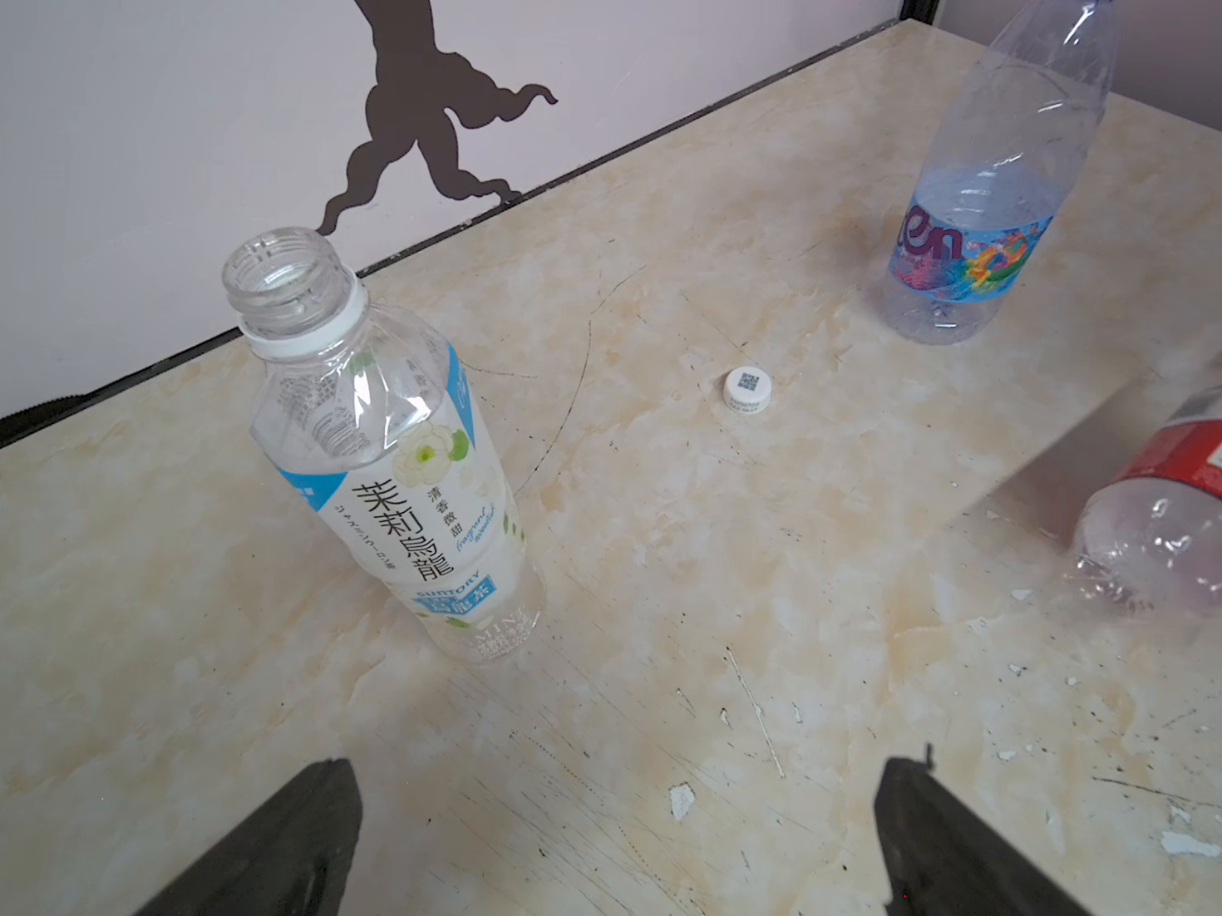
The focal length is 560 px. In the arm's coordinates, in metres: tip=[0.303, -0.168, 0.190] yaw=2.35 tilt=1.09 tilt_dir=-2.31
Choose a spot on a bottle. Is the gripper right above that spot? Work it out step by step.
Bottle: pixel (372, 434)
Where the gripper would land: (645, 860)
Error right in the image ≈ -0.063 m
Error up in the image ≈ 0.084 m
Image right, in the arm's axes = (cos(yaw), sin(yaw)) = (cos(2.35), sin(2.35)) = (-0.703, 0.711)
Image up, in the arm's axes = (-sin(yaw), cos(yaw)) = (-0.711, -0.703)
Move = error right × image right + error up × image up = -0.063 × (-0.703, 0.711) + 0.084 × (-0.711, -0.703) = (-0.015, -0.104) m
Goal = tip + move = (0.303, -0.168) + (-0.015, -0.104) = (0.288, -0.272) m
Length of the move = √((-0.015)² + (-0.104)²) = 0.105 m
Lined up (within 0.02 m)? 0.105 ≥ 0.02, so no
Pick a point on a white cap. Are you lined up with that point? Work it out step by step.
White cap: pixel (748, 386)
Where the gripper would land: (645, 860)
Error right in the image ≈ 0.078 m
Error up in the image ≈ 0.239 m
Image right, in the arm's axes = (cos(yaw), sin(yaw)) = (cos(2.35), sin(2.35)) = (-0.703, 0.711)
Image up, in the arm's axes = (-sin(yaw), cos(yaw)) = (-0.711, -0.703)
Move = error right × image right + error up × image up = 0.078 × (-0.703, 0.711) + 0.239 × (-0.711, -0.703) = (-0.225, -0.113) m
Goal = tip + move = (0.303, -0.168) + (-0.225, -0.113) = (0.078, -0.281) m
Length of the move = √((-0.225)² + (-0.113)²) = 0.252 m
Lined up (within 0.02 m)? 0.252 ≥ 0.02, so no
